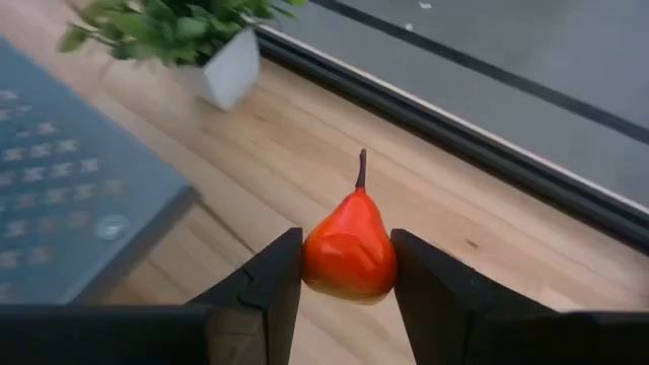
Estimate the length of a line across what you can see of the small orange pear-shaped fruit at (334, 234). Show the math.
Physical size ~ 2.4 cm
Edges: (305, 243), (382, 221)
Size in pixels = sqrt((382 - 305)**2 + (243 - 221)**2) = 80 px
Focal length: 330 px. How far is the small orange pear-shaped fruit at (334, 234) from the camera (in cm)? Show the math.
Depth = focal length * physical size / size in pixels = 330 * 2.4 / 80 = 9.9 cm
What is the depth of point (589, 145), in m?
1.112
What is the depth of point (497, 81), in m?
1.244
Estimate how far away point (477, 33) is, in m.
1.331
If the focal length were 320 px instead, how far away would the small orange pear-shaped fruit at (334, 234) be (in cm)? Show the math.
Depth = focal length * physical size / size in pixels = 320 * 2.4 / 80 = 9.6 cm
